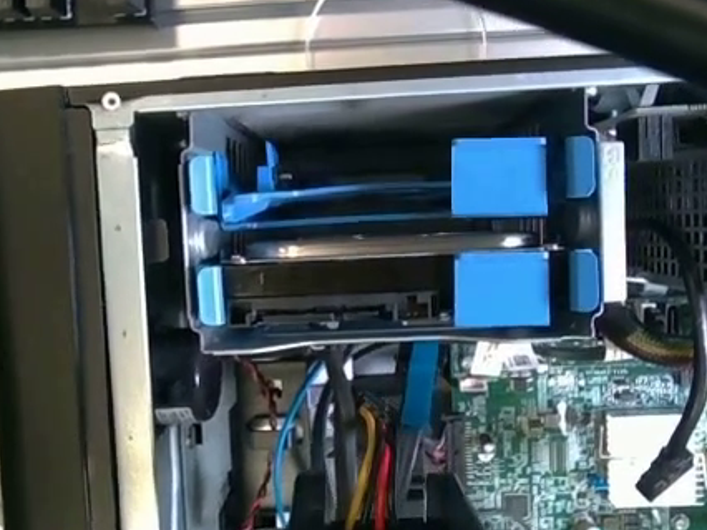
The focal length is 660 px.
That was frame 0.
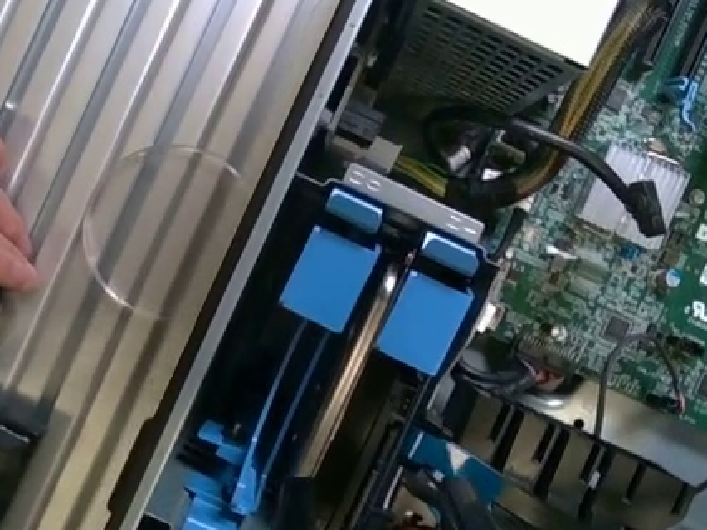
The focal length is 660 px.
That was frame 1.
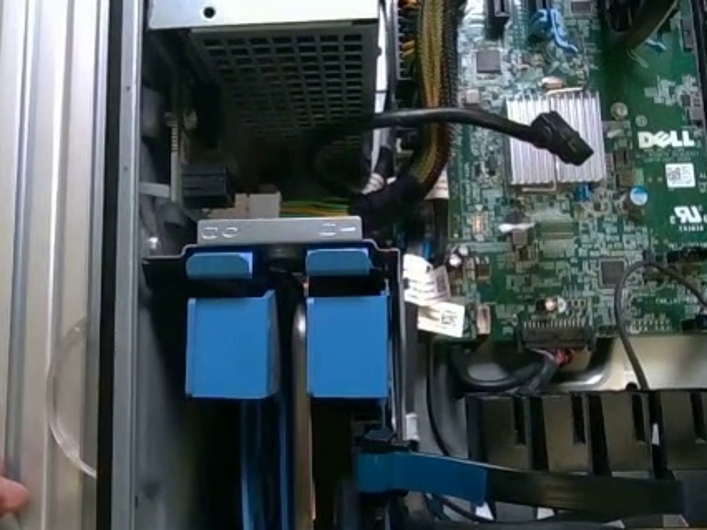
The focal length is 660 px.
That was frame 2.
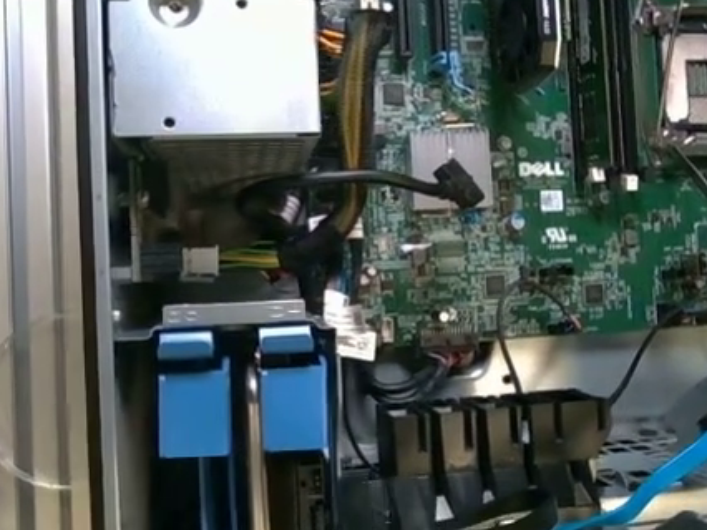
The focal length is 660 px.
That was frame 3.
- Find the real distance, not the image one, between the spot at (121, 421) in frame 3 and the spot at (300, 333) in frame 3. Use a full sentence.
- Going straight from the spot at (121, 421) in frame 3 to the spot at (300, 333) in frame 3 covers 5.9 cm.
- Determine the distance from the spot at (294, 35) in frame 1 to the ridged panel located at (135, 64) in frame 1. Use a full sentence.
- The 3D distance between the spot at (294, 35) in frame 1 and the ridged panel located at (135, 64) in frame 1 comes to 8.7 cm.
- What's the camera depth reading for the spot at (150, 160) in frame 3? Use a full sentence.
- Along the camera's viewing axis, the spot at (150, 160) in frame 3 is 22.3 cm out.
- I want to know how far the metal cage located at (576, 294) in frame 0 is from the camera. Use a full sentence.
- The metal cage located at (576, 294) in frame 0 appears at a camera distance of 17.9 cm.
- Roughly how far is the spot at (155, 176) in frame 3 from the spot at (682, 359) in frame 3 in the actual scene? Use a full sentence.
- A string stretched from the spot at (155, 176) in frame 3 to the spot at (682, 359) in frame 3 would measure 33.2 cm.
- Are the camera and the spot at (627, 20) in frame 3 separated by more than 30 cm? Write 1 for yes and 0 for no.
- 1
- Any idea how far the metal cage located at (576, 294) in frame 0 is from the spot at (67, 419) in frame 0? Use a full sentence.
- The real-world distance between the metal cage located at (576, 294) in frame 0 and the spot at (67, 419) in frame 0 is approximately 14.3 cm.
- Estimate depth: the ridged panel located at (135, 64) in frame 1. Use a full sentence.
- From the lens, the ridged panel located at (135, 64) in frame 1 is about 34.5 cm away.
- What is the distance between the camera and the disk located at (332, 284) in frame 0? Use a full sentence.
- The camera sees the disk located at (332, 284) in frame 0 at a depth of 19.1 cm.
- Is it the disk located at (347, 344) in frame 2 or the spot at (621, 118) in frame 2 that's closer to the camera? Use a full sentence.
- Of the spot at (621, 118) in frame 2 and the disk located at (347, 344) in frame 2, the one nearer the lens is the disk located at (347, 344) in frame 2.
